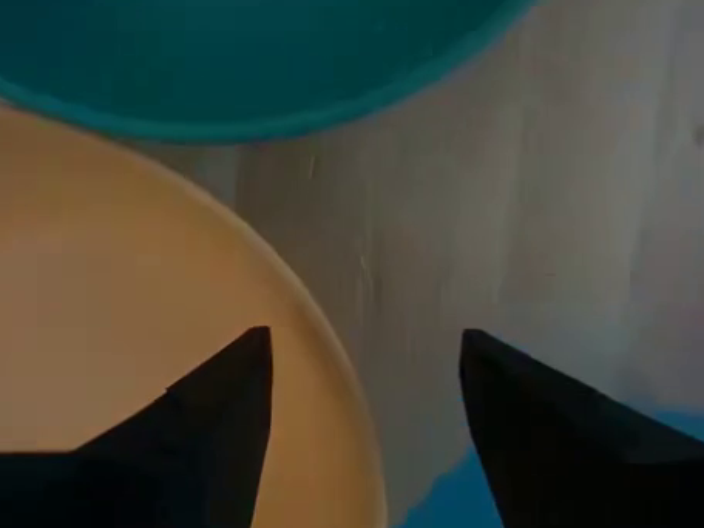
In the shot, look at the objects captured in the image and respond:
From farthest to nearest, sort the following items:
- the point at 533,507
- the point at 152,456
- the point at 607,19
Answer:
the point at 607,19 → the point at 533,507 → the point at 152,456

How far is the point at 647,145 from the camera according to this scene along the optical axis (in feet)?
0.549

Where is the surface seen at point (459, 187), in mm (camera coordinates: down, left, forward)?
(-24, -33, 161)

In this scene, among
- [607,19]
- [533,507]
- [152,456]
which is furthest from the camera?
[607,19]

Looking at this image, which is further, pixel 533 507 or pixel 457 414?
pixel 457 414

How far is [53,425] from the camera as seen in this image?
6.09 inches

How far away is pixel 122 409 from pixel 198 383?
10.0 cm

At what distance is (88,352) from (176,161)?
0.067m

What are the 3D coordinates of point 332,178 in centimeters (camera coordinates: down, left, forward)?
(-2.6, 0.6, 15.5)

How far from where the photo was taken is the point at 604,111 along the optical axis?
164mm

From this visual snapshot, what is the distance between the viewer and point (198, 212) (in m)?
0.150

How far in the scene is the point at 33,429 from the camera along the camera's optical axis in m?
0.154

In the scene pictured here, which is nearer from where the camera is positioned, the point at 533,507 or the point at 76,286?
the point at 533,507

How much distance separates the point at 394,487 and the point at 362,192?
10.1cm

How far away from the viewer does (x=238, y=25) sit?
0.141 metres

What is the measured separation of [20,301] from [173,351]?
50 mm

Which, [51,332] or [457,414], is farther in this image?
[457,414]

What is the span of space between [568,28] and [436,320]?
9.9 cm

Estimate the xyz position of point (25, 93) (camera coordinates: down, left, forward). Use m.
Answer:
(-0.035, 0.066, 0.096)

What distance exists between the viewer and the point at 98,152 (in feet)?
0.459

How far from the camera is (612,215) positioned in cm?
16.9

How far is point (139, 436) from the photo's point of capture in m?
0.060

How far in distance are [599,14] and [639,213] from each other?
64 mm
